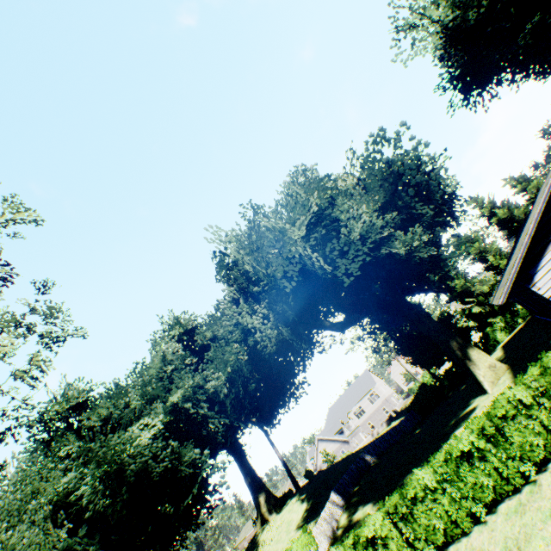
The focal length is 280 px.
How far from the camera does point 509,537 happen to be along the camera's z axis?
705 cm

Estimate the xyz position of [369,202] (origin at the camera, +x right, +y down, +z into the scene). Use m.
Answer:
(6.23, -4.81, 18.22)

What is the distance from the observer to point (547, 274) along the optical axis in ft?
38.7

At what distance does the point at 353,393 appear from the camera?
7025 cm

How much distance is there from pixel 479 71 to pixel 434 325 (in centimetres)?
1851

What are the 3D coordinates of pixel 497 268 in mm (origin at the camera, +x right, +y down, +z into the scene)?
(27988, -924, 34781)

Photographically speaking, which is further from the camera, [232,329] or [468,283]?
[468,283]

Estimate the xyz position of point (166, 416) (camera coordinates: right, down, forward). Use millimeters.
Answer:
(-10328, 13348, 26125)

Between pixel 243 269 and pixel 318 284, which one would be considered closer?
pixel 318 284

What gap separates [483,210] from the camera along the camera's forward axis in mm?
36250

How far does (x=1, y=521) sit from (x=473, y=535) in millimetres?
31110

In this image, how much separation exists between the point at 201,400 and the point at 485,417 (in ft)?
94.2

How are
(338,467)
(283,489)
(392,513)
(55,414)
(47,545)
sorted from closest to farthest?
(392,513), (47,545), (55,414), (338,467), (283,489)

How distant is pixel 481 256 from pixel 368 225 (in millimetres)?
27530

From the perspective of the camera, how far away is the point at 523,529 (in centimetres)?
687

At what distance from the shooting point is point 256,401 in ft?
118

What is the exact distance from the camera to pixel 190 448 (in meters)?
25.8

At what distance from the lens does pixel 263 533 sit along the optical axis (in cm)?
3200

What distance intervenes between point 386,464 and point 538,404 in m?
20.7

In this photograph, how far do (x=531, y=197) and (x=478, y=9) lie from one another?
2676cm

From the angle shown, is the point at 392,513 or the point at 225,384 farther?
the point at 225,384

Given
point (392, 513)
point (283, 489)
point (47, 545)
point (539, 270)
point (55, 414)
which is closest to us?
point (392, 513)

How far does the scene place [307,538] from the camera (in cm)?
1712
